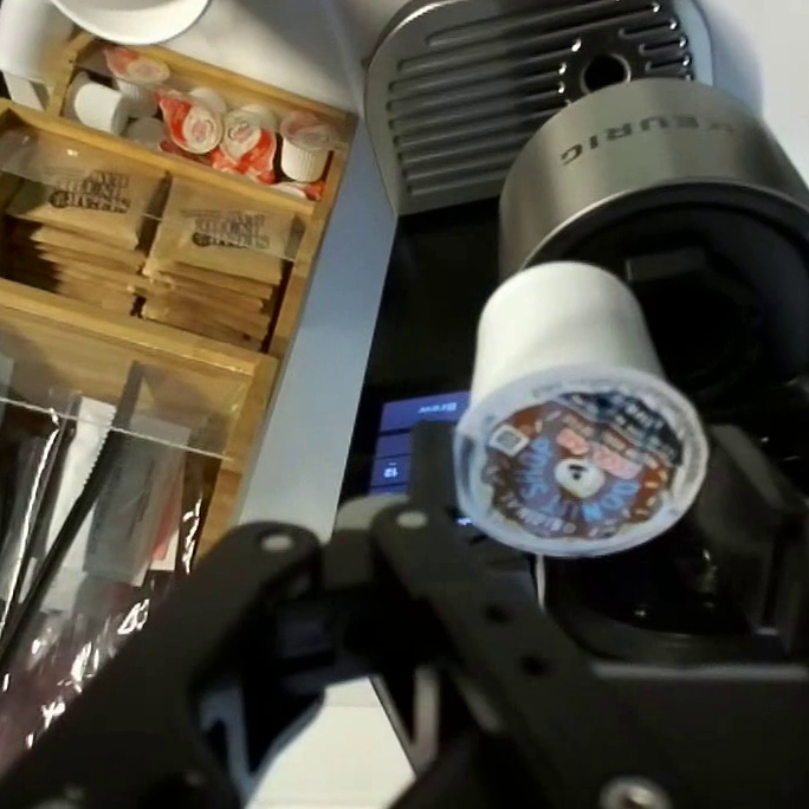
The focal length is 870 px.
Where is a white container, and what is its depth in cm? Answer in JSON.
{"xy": [581, 452], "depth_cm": 15.6}
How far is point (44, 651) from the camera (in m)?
0.33
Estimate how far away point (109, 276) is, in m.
0.42
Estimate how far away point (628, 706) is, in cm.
8.0
